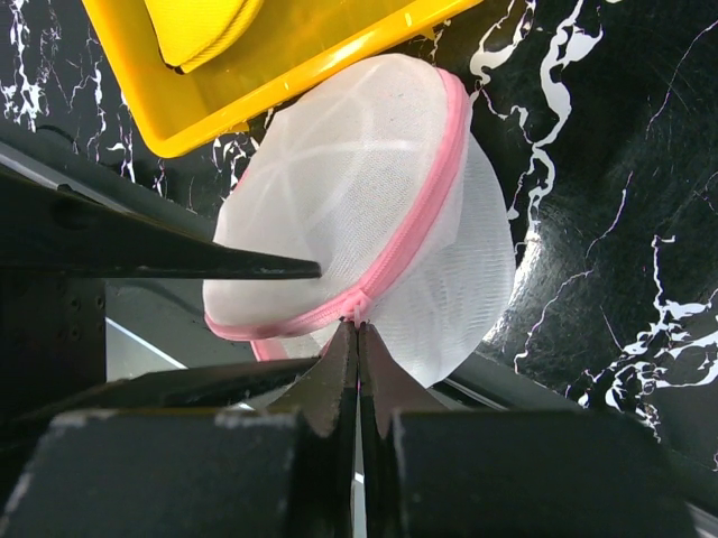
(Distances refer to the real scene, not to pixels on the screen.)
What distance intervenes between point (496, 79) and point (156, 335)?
393mm

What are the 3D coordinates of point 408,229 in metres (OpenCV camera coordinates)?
(0.016, -0.016, 0.155)

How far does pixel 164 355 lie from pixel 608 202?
0.42 metres

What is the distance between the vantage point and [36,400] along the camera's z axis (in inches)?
4.80

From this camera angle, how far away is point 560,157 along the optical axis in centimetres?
25.6

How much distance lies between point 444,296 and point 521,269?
4.36 inches

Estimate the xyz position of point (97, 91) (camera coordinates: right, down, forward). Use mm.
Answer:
(-238, -163, 388)

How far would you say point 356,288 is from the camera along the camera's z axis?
152mm

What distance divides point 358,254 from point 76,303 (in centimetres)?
9.5

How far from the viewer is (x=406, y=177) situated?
0.17 meters

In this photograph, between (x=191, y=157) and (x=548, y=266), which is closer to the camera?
(x=548, y=266)

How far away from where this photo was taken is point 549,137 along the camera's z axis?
255 mm

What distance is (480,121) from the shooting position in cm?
26.8

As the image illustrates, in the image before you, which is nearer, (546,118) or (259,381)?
(259,381)

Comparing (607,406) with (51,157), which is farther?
(51,157)

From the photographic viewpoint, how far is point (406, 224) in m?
0.16

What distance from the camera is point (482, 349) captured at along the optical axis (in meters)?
0.31

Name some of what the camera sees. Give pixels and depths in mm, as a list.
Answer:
- yellow bra [196, 21]: 271 mm
